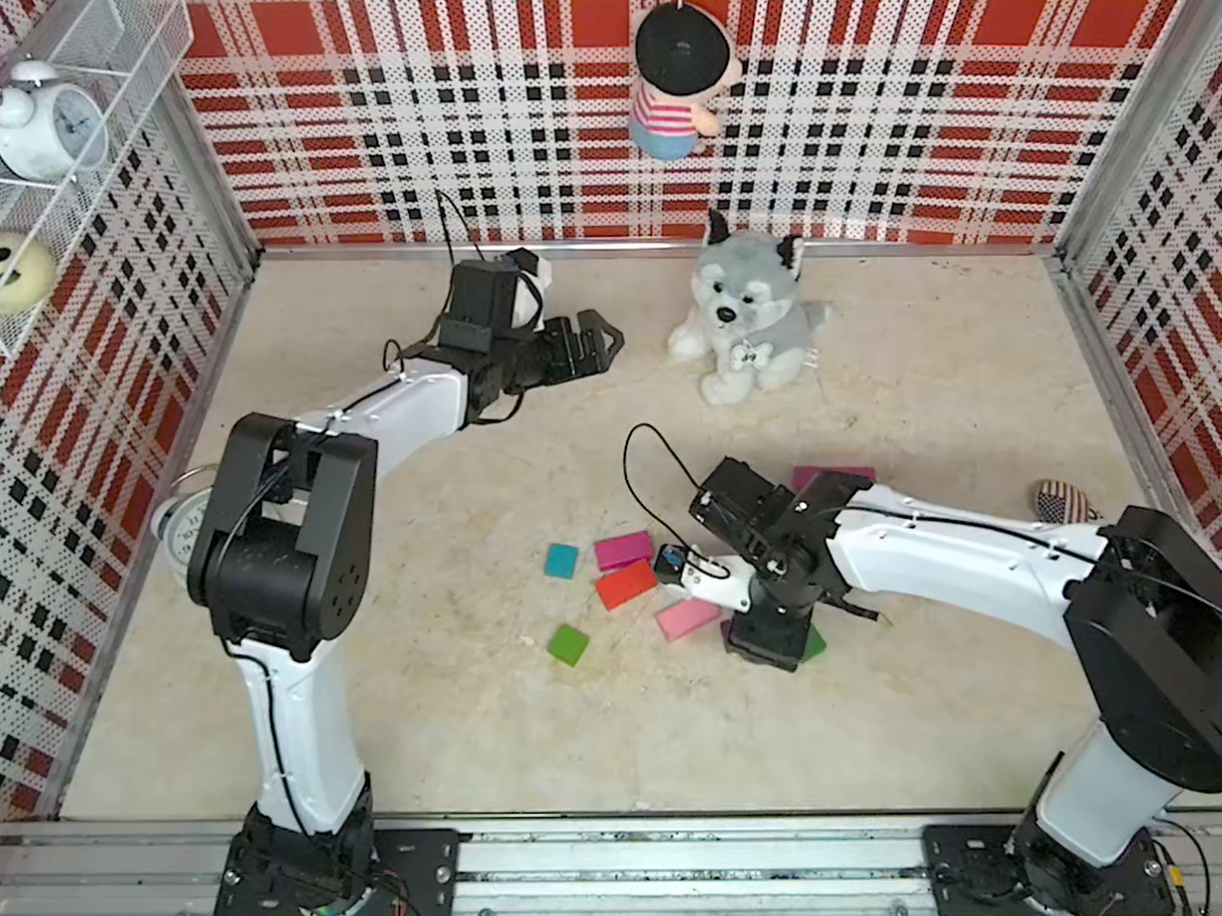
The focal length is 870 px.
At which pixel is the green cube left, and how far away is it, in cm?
(571, 646), 88.4 cm
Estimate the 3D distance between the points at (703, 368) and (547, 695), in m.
0.439
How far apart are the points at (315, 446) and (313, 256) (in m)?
0.786
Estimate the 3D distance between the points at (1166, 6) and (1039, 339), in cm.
41.3
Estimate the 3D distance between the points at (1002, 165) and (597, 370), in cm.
67.1
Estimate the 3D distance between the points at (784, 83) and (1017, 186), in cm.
38.1
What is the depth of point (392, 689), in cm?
86.0
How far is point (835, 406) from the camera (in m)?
1.077
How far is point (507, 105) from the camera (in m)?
1.104
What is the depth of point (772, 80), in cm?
109.2
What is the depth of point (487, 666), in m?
0.874
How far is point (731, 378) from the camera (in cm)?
104.1
